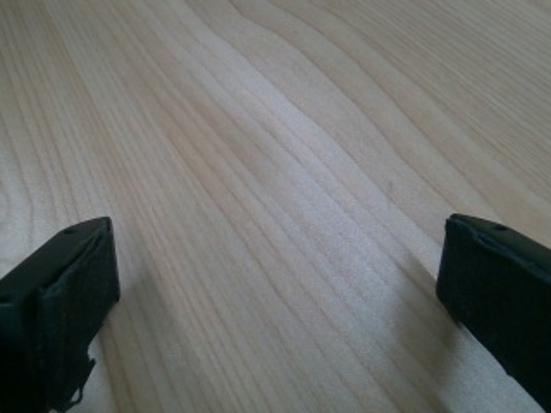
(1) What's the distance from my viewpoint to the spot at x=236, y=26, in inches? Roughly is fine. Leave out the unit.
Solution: 6
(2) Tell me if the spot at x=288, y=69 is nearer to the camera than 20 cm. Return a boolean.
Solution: true
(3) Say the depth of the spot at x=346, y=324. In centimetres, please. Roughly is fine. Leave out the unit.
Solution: 10
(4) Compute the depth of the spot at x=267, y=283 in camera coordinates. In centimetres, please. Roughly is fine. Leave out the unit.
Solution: 10
